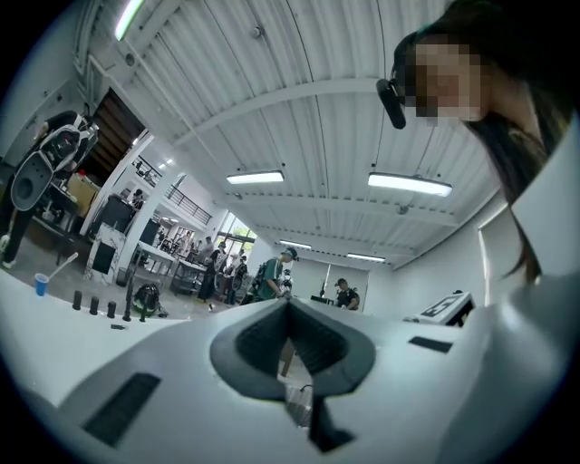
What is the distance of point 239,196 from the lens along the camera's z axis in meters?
2.733

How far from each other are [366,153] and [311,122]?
80.0 cm

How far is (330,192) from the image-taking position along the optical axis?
2.388 m

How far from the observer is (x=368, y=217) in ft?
8.785

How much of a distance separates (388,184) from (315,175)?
110.7 centimetres

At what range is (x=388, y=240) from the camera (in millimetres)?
3265

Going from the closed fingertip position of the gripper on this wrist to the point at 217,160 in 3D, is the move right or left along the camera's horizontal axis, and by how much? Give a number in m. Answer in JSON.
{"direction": "left", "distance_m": 1.396}

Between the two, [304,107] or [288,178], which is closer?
[304,107]

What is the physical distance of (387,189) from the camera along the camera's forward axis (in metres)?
1.854

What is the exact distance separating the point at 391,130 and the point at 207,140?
2.730 metres

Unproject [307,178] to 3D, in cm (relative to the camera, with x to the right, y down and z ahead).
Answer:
(33.0, -90.9, 224.4)

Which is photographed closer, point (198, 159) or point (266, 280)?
point (266, 280)

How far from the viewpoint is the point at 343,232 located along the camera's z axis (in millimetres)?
3648

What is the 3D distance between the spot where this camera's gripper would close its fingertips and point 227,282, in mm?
4052

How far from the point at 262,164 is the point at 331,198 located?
4.619ft

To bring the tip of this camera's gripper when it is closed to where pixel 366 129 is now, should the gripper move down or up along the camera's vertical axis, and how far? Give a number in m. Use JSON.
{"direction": "up", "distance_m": 1.218}

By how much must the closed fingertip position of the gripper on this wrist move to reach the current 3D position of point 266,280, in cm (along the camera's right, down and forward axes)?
(-30.9, 62.9, 172.2)

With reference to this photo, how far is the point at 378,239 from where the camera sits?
3.404 meters

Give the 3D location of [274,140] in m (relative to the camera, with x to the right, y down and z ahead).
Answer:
(-0.202, -1.299, 1.711)

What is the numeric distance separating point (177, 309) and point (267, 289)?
5.587 feet

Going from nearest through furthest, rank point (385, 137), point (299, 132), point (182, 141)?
1. point (385, 137)
2. point (299, 132)
3. point (182, 141)

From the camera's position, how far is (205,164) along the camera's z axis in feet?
8.339

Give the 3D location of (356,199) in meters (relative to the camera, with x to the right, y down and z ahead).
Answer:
(1.254, -0.589, 2.326)

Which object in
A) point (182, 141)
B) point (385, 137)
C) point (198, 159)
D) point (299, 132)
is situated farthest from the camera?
point (198, 159)

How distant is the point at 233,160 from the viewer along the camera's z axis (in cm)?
228.9

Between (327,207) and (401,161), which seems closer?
(401,161)

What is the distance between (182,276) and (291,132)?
3.418m
